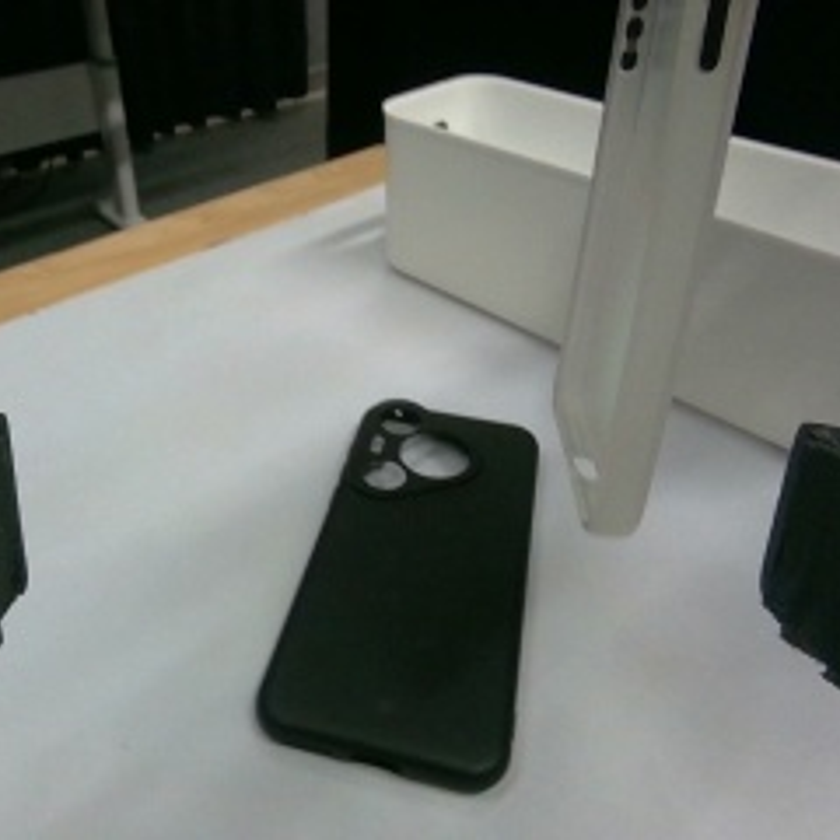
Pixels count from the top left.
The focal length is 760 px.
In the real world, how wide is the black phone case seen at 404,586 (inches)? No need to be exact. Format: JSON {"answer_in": 3}
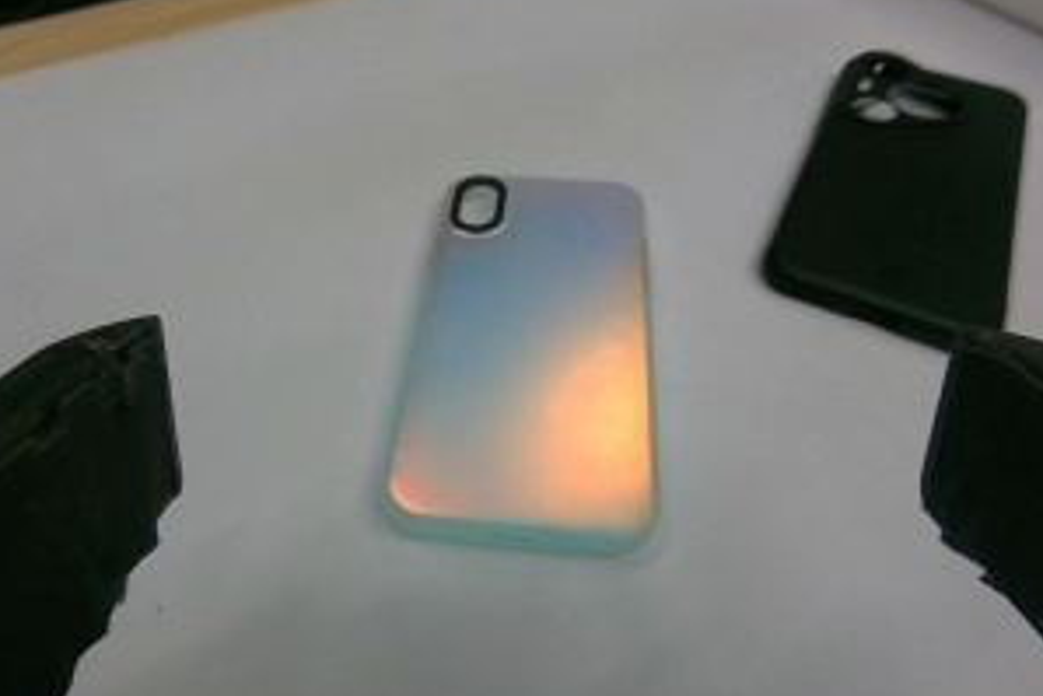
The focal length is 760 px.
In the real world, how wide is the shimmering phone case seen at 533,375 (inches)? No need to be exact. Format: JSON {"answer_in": 3}
